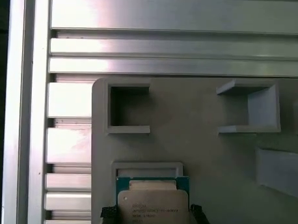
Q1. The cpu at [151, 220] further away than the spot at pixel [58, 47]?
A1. no

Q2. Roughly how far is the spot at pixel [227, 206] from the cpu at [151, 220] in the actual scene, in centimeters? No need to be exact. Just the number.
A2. 10

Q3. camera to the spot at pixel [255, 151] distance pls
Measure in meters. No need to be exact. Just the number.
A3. 0.23

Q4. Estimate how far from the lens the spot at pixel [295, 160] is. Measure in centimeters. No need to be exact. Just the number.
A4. 18

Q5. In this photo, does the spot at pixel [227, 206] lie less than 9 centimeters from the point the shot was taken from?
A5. no

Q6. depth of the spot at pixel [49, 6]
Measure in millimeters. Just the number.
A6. 230

